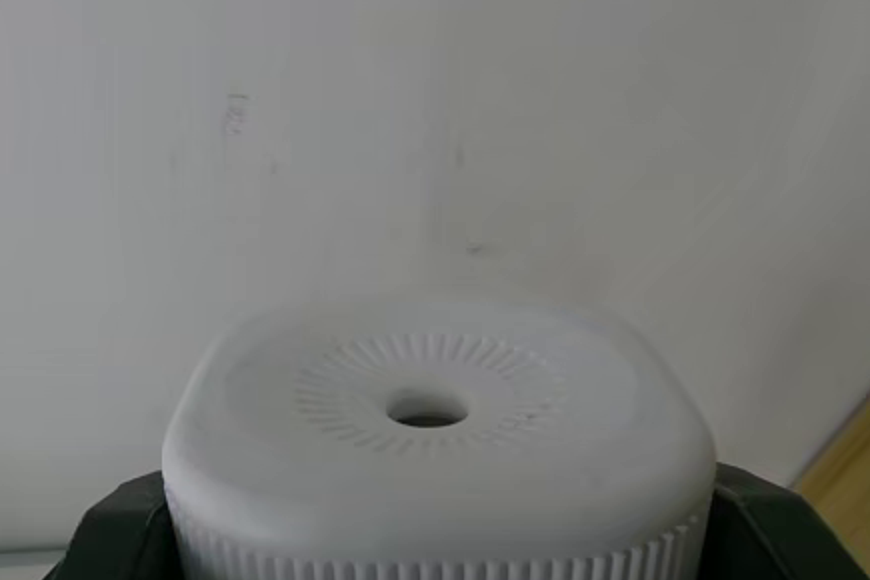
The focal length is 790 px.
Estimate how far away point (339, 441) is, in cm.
7.6
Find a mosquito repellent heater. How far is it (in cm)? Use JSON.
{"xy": [441, 499], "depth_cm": 6.7}
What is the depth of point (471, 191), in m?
0.209
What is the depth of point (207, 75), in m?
0.186
